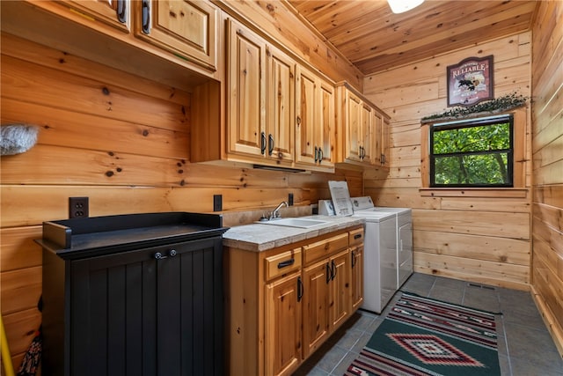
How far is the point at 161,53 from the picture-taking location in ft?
4.20

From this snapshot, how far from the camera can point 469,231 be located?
3.34 meters

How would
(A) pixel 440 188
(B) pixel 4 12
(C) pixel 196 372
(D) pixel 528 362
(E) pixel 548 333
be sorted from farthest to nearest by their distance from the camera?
1. (A) pixel 440 188
2. (E) pixel 548 333
3. (D) pixel 528 362
4. (C) pixel 196 372
5. (B) pixel 4 12

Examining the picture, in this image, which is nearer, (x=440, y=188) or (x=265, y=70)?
(x=265, y=70)

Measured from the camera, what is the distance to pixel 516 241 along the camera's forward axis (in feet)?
10.1

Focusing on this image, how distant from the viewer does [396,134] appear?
3.86 m

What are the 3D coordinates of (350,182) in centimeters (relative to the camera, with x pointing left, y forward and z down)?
(-98, 377, -7)

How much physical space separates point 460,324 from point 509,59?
119 inches

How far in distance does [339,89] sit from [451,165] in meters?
1.94

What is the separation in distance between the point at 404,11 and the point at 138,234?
3.01 m

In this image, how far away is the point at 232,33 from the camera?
1.61 m

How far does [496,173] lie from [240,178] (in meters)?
3.13

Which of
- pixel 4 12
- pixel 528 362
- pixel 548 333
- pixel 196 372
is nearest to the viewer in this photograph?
pixel 4 12

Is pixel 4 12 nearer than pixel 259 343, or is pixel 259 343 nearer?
pixel 4 12

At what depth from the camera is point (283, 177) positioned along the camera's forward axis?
2584mm

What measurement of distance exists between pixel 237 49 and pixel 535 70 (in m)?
3.24

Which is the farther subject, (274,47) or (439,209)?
(439,209)

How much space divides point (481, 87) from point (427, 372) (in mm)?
3249

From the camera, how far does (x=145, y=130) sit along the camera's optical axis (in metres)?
1.54

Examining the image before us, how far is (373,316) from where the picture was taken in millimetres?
2432

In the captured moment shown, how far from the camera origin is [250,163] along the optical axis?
5.98 feet

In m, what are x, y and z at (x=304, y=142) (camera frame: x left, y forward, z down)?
(-0.20, 2.26, -0.39)

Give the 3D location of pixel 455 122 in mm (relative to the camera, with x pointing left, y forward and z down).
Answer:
(-2249, 3438, -843)
